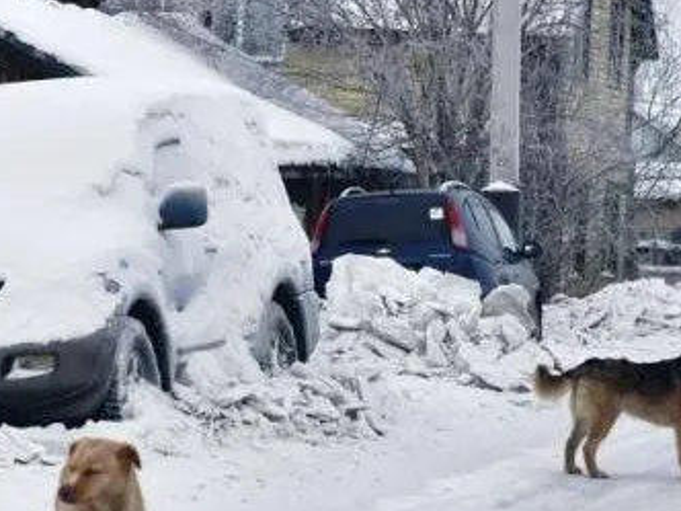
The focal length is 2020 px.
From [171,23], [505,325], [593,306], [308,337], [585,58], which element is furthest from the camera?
[171,23]

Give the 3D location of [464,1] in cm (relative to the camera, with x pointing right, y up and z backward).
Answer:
(175, 359, -2866)

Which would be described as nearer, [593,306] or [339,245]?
[339,245]

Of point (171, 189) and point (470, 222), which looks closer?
point (171, 189)

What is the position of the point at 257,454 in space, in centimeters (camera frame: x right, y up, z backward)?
(-48, -116, -1176)

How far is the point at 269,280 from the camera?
13539 millimetres

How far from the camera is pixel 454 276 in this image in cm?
1950

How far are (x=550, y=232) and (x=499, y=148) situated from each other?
259 inches

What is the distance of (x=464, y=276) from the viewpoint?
20.0 m

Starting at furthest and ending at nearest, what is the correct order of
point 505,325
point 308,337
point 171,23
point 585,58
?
point 171,23 > point 585,58 > point 505,325 > point 308,337

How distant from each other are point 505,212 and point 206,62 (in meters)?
13.3

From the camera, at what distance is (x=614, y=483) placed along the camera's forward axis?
11604 mm

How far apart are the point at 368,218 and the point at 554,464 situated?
8415mm

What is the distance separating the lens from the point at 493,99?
2137 centimetres

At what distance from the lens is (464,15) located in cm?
2850

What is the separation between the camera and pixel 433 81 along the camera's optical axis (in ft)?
91.7

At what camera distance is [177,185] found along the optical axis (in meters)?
12.1

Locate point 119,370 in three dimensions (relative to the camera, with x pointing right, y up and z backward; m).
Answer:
(-1.21, -0.63, -11.04)

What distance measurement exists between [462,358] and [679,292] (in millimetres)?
10245

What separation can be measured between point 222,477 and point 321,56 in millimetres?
21174

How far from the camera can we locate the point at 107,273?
11.1 metres

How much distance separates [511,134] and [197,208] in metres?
9.84

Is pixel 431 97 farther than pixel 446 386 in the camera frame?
Yes
